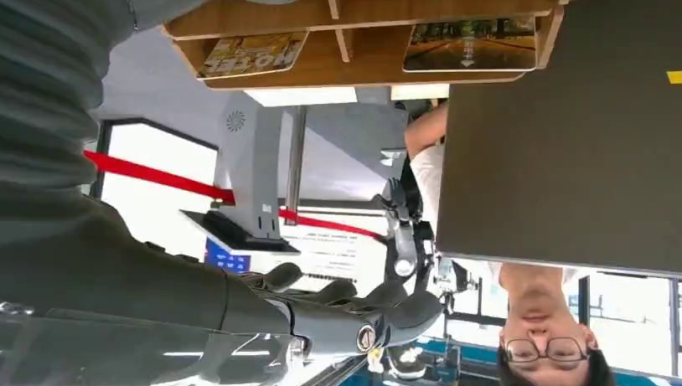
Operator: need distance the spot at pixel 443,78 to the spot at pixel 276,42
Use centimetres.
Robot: 9.2 centimetres.
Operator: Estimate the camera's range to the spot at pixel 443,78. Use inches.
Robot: 7.6 inches.
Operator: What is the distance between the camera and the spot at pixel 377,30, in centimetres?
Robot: 22.1 centimetres.
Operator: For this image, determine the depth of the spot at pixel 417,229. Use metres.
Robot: 2.017 metres.
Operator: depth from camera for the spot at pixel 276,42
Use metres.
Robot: 0.198 metres.
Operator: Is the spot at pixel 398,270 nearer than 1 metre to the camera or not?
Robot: No.
